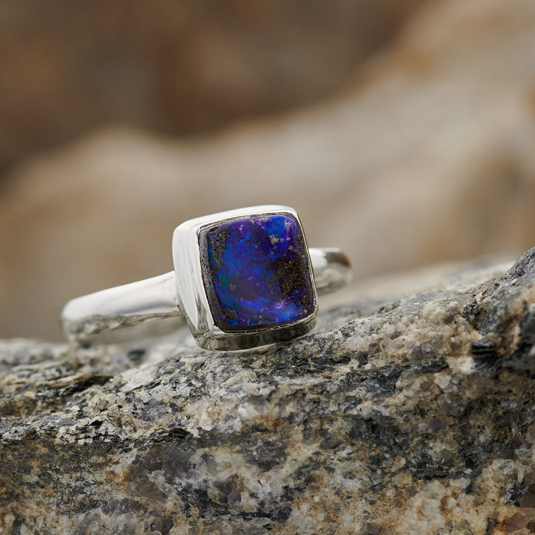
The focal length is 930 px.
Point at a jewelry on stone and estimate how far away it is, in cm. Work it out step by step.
Position in the image: (225, 282)
Opposite edges: (62, 319), (346, 256)
Size in the image = sqrt((346 - 62)**2 + (319 - 256)**2) = 291 px
Real size ~ 2.0 cm
Depth = focal length * real size / size in the image = 930 * 2.0 / 291 = 6.4 cm
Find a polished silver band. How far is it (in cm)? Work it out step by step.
Position in the image: (167, 299)
Opposite edges: (62, 319), (350, 265)
Size in the image = sqrt((350 - 62)**2 + (319 - 265)**2) = 293 px
Real size ~ 2.3 cm
Depth = focal length * real size / size in the image = 930 * 2.3 / 293 = 7.3 cm
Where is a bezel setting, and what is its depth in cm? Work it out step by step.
Position in the image: (198, 291)
Opposite edges: (188, 220), (264, 344)
Size in the image = sqrt((264 - 188)**2 + (344 - 220)**2) = 145 px
Real size ~ 1.0 cm
Depth = focal length * real size / size in the image = 930 * 1.0 / 145 = 6.4 cm
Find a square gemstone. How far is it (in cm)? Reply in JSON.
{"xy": [257, 273], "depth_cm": 6.4}
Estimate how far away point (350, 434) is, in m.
0.06
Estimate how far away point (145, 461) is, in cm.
6.1
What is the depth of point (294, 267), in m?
0.07
